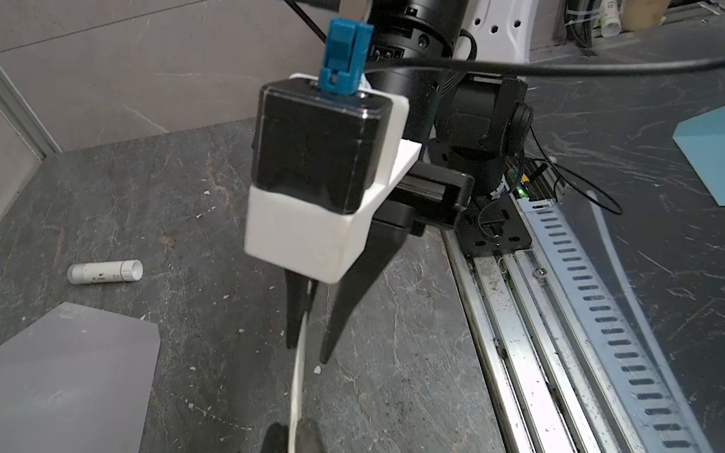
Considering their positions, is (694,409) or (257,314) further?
(257,314)

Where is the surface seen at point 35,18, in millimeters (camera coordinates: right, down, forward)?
(-558, -334, 566)

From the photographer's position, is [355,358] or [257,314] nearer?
[355,358]

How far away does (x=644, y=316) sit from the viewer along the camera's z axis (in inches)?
15.67

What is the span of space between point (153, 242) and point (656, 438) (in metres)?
0.556

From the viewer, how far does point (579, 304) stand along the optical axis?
409 mm

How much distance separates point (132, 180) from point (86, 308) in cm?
26.8

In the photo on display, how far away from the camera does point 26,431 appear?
0.340m

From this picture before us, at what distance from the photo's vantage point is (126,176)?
60.6 cm

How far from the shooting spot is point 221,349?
1.293 feet

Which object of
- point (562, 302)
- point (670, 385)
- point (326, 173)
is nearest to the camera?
point (326, 173)

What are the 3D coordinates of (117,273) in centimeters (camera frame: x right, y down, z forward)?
(-31.8, 5.7, 44.7)

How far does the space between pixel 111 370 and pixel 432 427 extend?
0.331 metres

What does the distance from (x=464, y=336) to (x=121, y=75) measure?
0.709 m

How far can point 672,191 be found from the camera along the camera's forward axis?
49.0 cm

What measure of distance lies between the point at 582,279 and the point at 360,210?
0.391m

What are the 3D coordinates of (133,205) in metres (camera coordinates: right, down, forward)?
(-0.367, -0.033, 0.558)

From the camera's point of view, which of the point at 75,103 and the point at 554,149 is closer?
the point at 554,149

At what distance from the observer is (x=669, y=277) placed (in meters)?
0.422

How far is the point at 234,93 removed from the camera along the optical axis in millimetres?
714

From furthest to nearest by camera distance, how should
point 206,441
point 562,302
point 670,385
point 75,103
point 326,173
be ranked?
point 75,103 > point 562,302 > point 670,385 > point 206,441 > point 326,173

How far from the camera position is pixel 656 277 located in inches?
16.63

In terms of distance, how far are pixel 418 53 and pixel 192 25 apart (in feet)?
1.966
